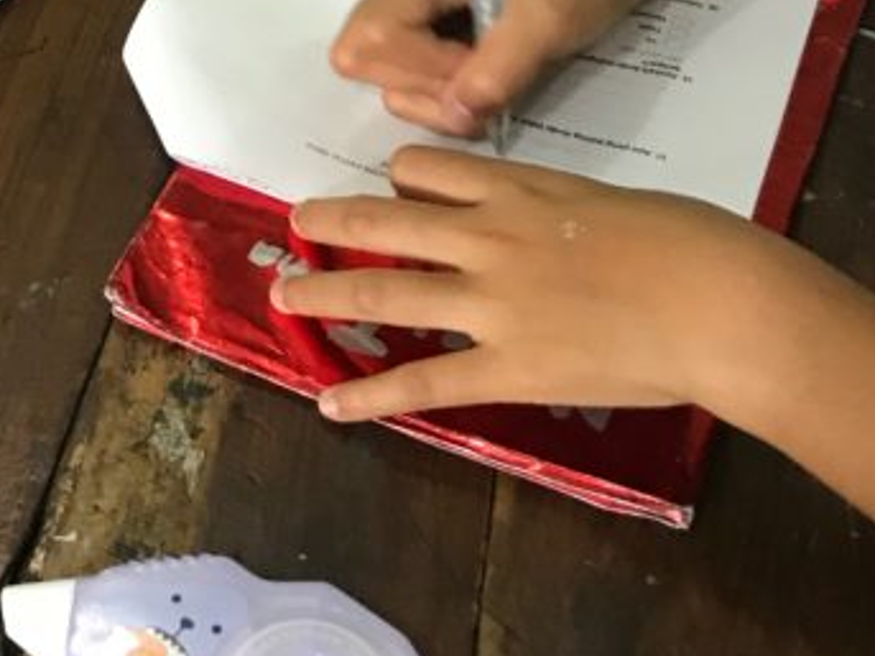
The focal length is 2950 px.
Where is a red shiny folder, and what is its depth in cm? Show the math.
Pixel: (534, 442)
Edges: (131, 328), (789, 223)
Span in pixels = sqrt((789 - 131)**2 + (328 - 223)**2) = 666 px
Physical span ~ 17.6 cm
Distance from the camera = focal length * physical span / span in pixels = 2950 * 17.6 / 666 = 78.0 cm
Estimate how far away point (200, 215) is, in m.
0.804
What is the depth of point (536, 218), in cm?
76.3
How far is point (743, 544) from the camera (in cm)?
73.2
